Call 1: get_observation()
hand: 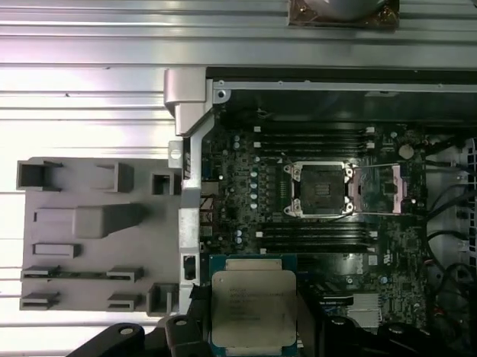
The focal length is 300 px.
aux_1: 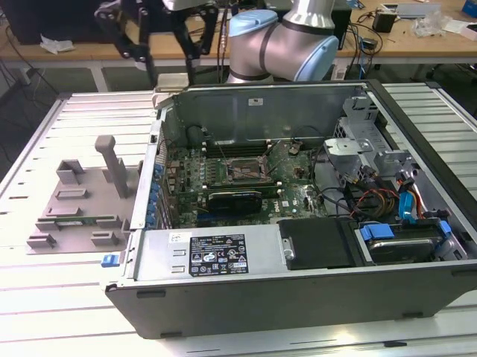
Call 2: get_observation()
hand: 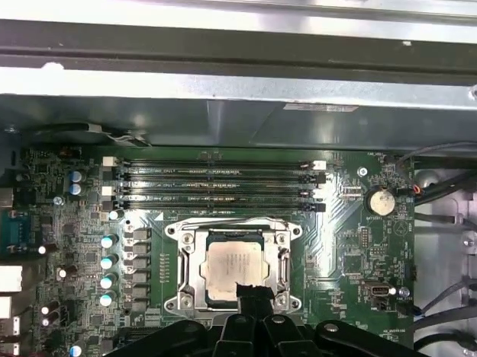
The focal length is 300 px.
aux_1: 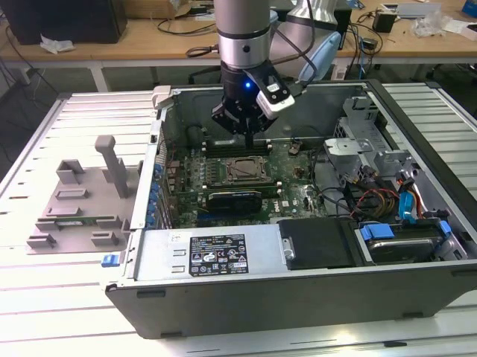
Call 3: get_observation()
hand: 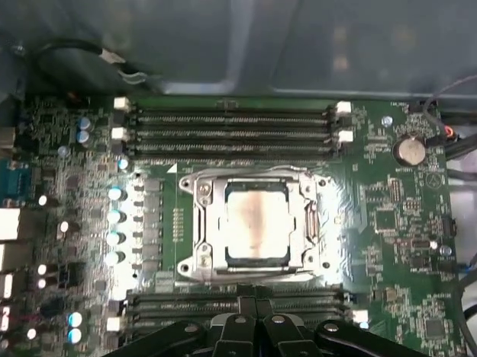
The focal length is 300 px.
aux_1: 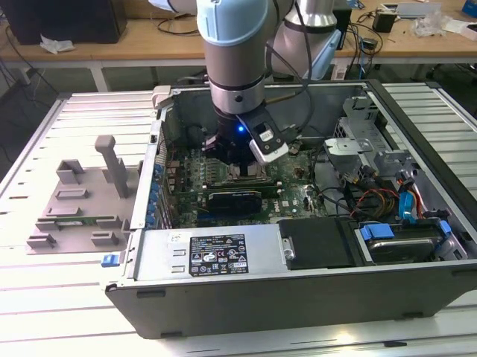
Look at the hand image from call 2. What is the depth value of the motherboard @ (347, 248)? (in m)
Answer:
0.237 m
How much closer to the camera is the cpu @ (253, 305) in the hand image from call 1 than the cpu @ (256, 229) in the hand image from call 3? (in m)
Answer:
0.046 m
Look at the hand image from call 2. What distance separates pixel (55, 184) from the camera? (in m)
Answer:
0.222 m
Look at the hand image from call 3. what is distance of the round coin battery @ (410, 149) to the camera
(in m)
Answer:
0.219 m
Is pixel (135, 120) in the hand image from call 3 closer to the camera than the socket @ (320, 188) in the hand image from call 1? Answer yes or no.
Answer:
yes
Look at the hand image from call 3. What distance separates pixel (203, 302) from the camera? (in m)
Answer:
0.194 m
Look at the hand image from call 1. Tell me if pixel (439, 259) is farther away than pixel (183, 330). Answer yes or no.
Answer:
yes
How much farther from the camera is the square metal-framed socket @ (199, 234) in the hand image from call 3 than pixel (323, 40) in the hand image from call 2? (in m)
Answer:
0.117 m
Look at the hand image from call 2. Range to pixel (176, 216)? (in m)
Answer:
0.227 m
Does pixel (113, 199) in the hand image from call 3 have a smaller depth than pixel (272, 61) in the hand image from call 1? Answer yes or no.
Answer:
yes
